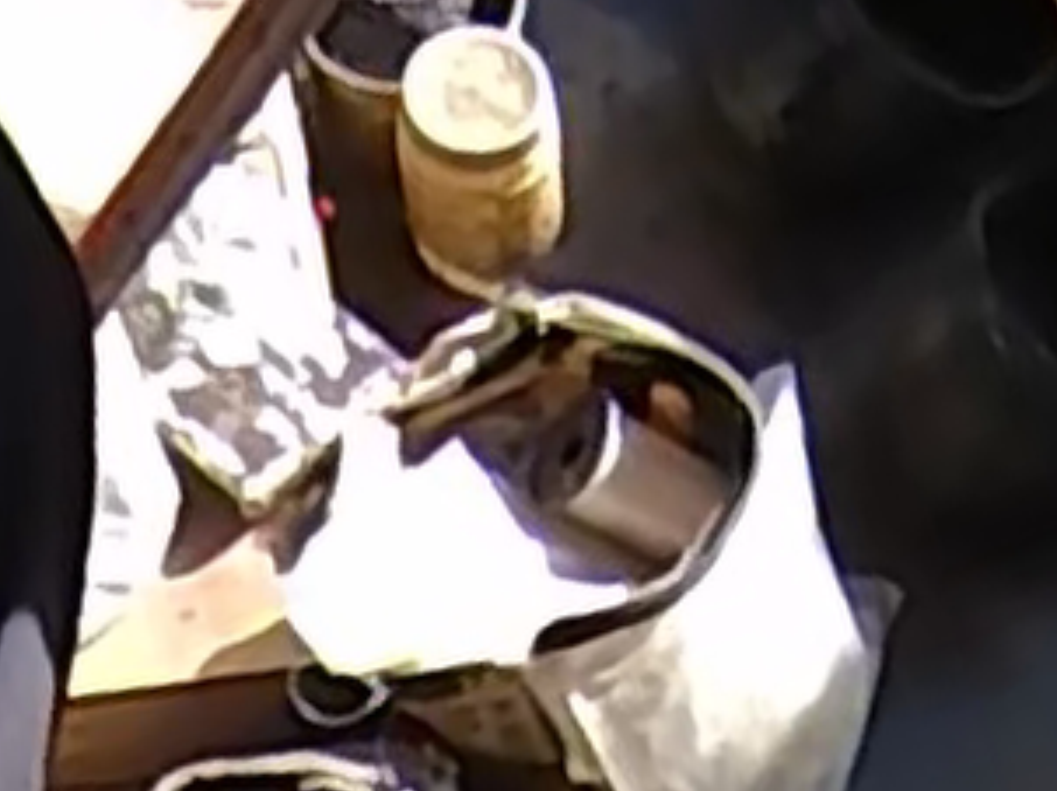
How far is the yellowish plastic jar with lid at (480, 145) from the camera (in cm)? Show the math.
Edge pixels: (469, 24), (487, 299)
True size: about 9.0 cm
Size in pixels = sqrt((487 - 469)^2 + (299 - 24)^2) = 276 px
Focal length: about 2440 px
Distance = focal length * true size / size in pixels = 2440 * 9.0 / 276 = 79.6 cm
